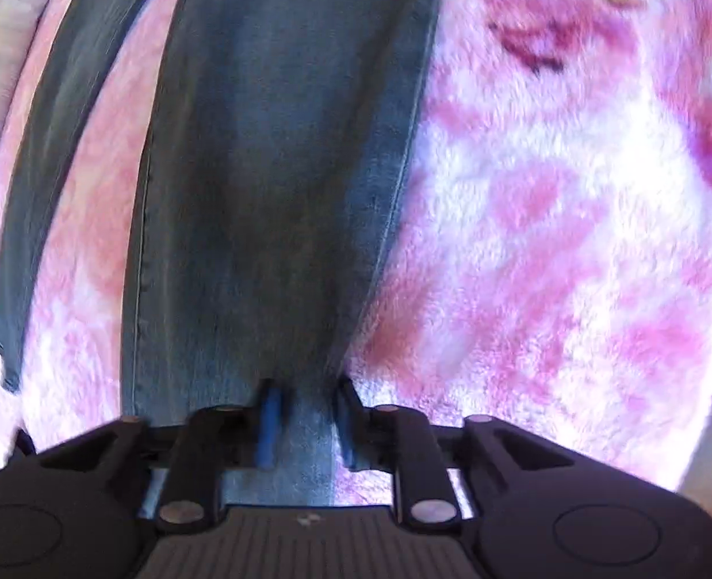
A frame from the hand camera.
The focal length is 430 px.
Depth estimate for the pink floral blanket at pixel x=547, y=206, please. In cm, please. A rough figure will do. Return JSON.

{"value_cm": 12}

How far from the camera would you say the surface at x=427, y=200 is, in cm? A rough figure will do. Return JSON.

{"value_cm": 14}

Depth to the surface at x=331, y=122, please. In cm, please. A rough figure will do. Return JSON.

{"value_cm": 16}

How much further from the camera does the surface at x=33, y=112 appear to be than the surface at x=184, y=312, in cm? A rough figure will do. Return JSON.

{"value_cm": 19}

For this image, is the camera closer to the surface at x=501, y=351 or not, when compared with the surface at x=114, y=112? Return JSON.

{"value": true}

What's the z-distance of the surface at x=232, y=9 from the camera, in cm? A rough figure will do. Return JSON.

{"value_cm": 19}

